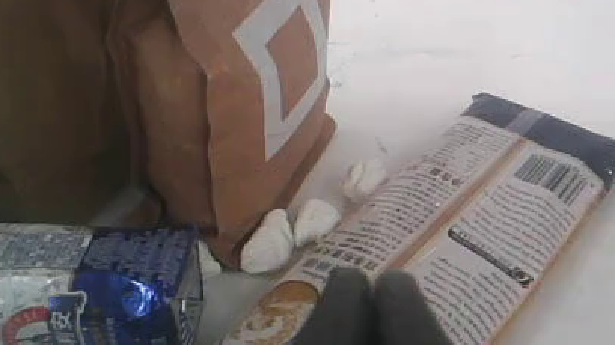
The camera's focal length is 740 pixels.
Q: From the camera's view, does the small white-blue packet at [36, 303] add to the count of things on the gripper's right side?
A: no
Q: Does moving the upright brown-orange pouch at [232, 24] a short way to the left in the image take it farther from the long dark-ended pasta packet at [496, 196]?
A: yes
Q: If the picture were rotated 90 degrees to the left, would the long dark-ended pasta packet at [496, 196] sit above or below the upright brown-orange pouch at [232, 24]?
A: above
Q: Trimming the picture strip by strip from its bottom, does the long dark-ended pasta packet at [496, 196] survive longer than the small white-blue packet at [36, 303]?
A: yes
